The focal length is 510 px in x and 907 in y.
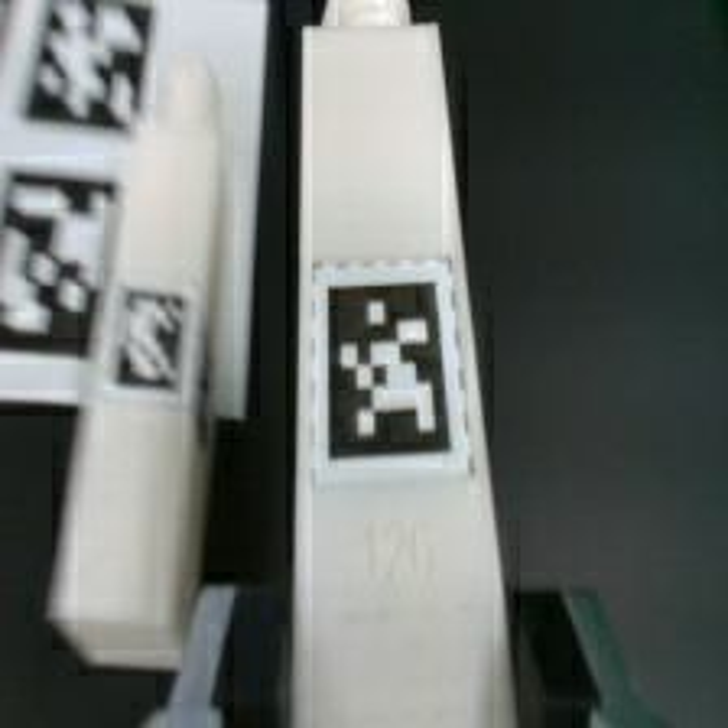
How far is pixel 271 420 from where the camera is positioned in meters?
0.173

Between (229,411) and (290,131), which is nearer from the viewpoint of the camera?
(229,411)

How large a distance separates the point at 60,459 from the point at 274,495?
0.217ft

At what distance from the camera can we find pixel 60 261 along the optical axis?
0.595 feet

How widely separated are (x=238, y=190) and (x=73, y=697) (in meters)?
0.111

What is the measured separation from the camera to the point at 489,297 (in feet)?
0.648

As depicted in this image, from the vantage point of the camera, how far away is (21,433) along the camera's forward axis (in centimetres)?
16.1

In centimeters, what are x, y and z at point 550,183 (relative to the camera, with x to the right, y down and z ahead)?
(7.7, -4.2, 21.7)

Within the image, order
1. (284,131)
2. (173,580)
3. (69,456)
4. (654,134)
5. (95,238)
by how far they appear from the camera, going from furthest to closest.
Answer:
(654,134), (284,131), (95,238), (69,456), (173,580)

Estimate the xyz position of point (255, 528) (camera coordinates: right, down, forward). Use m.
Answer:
(-0.036, 0.030, 0.161)

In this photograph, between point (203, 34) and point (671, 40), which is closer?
point (203, 34)

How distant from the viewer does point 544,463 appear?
17.9cm

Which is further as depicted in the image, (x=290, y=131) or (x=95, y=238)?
(x=290, y=131)

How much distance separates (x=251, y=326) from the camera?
0.182 meters

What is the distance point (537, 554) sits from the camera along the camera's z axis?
6.68 inches

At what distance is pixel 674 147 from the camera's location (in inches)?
9.06

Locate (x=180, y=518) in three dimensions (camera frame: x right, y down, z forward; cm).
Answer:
(-4.7, 2.3, 12.9)

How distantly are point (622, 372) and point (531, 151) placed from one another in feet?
0.214

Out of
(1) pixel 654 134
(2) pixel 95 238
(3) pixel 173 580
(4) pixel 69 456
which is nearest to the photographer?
(3) pixel 173 580

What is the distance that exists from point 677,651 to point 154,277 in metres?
0.174

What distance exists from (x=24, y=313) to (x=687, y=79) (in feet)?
0.933

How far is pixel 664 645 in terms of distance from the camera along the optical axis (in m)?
0.165

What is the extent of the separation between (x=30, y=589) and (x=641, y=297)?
220 mm
